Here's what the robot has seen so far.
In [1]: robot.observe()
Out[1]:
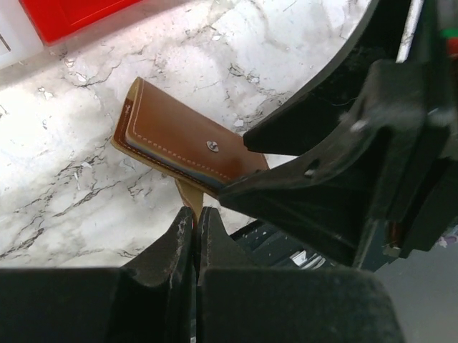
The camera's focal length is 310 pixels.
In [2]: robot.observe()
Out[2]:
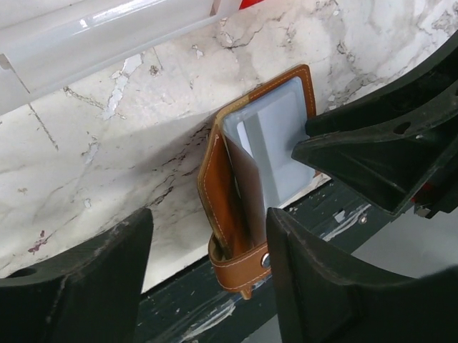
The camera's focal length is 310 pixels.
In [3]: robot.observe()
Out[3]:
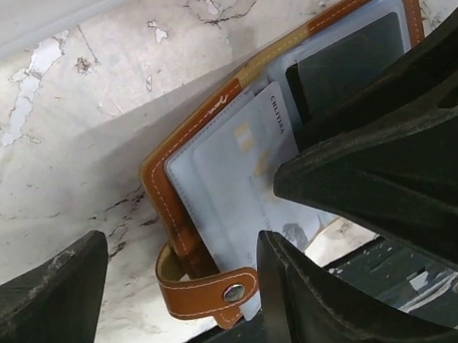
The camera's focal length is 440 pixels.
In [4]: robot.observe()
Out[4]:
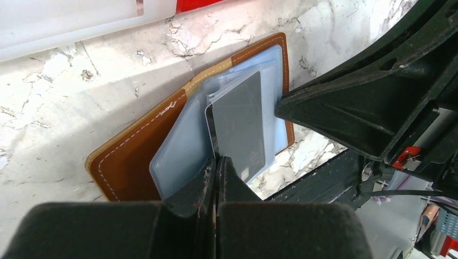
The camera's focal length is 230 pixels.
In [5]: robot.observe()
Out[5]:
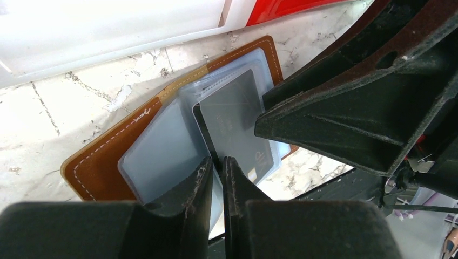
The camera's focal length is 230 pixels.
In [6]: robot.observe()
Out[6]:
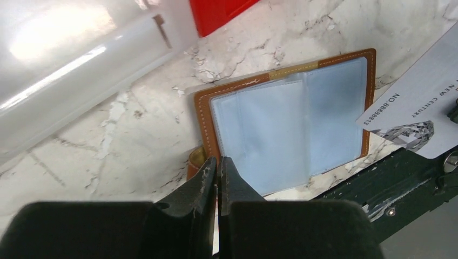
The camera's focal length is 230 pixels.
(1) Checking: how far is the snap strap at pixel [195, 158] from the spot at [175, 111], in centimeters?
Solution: 3.7 centimeters
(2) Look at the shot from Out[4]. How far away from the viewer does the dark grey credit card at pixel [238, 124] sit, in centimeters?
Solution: 15.4 centimeters
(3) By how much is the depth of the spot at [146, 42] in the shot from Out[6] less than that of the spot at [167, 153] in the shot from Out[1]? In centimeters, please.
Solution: 5.8 centimeters
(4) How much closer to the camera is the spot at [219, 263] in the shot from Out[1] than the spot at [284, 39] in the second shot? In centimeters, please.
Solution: 14.0 centimeters
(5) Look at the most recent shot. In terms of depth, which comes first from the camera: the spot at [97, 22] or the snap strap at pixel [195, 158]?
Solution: The spot at [97, 22]
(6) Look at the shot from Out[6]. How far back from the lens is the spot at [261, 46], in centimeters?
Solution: 16.5 centimeters
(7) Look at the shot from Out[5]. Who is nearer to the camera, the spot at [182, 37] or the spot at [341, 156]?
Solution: The spot at [182, 37]
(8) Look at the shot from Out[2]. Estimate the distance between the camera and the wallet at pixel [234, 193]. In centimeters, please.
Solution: 18.8 centimeters
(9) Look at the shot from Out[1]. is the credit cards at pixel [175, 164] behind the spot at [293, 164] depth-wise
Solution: Yep
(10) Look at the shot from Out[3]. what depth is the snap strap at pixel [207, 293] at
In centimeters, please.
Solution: 16.4 centimeters
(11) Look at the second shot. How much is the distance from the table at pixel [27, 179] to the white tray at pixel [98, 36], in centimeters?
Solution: 8.5 centimeters
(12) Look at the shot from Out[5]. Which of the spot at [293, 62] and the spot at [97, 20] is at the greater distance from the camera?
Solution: The spot at [293, 62]
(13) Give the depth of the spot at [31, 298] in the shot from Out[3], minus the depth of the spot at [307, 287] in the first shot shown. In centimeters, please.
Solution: 5.1 centimeters
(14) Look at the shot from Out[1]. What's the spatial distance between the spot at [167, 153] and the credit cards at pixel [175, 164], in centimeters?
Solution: 0.8 centimeters
